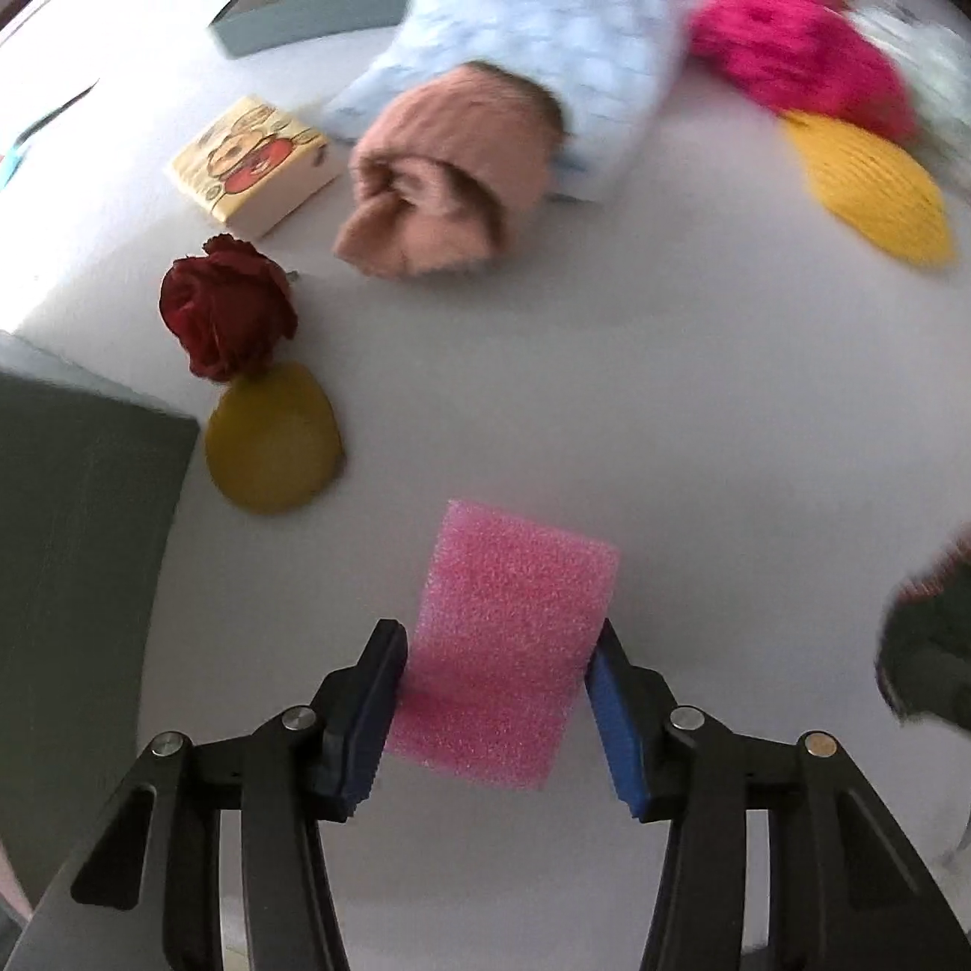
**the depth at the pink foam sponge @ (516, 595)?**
10.5 centimeters.

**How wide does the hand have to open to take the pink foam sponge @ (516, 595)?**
4.1 centimeters.

